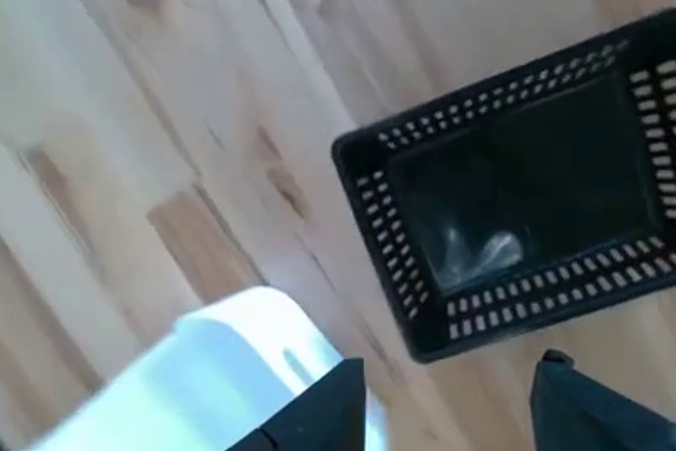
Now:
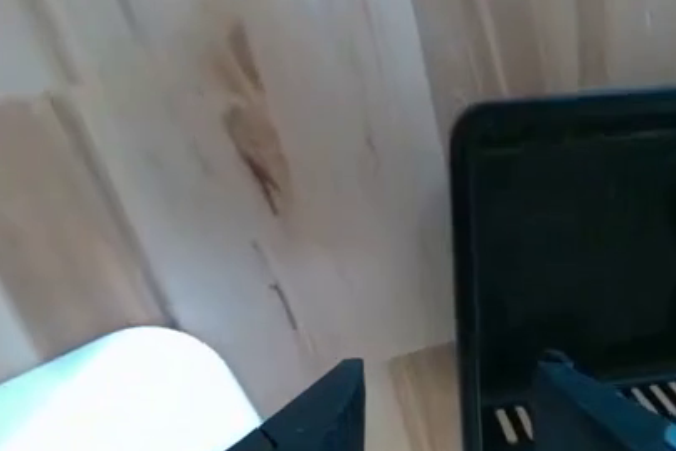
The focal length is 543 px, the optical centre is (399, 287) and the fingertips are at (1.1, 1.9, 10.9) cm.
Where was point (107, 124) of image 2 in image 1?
[218, 191]
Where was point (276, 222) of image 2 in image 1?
[303, 221]
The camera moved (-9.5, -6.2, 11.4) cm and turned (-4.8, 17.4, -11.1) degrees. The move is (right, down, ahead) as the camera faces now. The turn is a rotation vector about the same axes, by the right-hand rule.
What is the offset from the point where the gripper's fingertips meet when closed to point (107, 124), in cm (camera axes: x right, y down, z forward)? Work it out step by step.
In image 1: (218, 191)
Lens distortion: small
Without the rotation = (218, 191) rotated by (4.8, -17.4, 11.1) degrees = (34, 65)
Disparity in x = 34 - 107 = -73 px
Pixels from centre = 34 - 399 = -365 px
Depth = (focal length × move right - pixels from centre × move ahead) / disparity = (543 × (-9.5) - (-365) × 11.4) / (-73) = (-5158.5 - (-4161)) / (-73) = -997.5 / (-73) = 13.7 cm
Right of the camera = (x - centre x) × depth / focal length = (107 - 399) × 13.7 / 543 = -7.4 cm
Down from the camera = (y - centre y) × depth / focal length = (124 - 287) × 13.7 / 543 = -4.1 cm
From the fingertips = (right, down, depth) - fingertips = (-7.4, -4.1, 13.7) - (1.1, 1.9, 10.9) = (-8.5, -6.0, 2.8) cm
Between the fingers? no
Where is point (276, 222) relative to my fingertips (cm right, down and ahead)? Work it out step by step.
In image 1: (303, 221)
Lens distortion: small
Without the rotation = (303, 221) rotated by (4.8, -17.4, 11.1) degrees = (137, 128)
Disparity in x = 137 - 276 = -139 px
Pixels from centre = 137 - 399 = -262 px
Depth = (focal length × move right - pixels from centre × move ahead) / disparity = (543 × (-9.5) - (-262) × 11.4) / (-139) = (-5158.5 - (-2986.8)) / (-139) = -2171.7 / (-139) = 15.6 cm
Right of the camera = (x - centre x) × depth / focal length = (276 - 399) × 15.6 / 543 = -3.5 cm
Down from the camera = (y - centre y) × depth / focal length = (222 - 287) × 15.6 / 543 = -1.9 cm
From the fingertips = (right, down, depth) - fingertips = (-3.5, -1.9, 15.6) - (1.1, 1.9, 10.9) = (-4.6, -3.8, 4.7) cm
Between the fingers? no
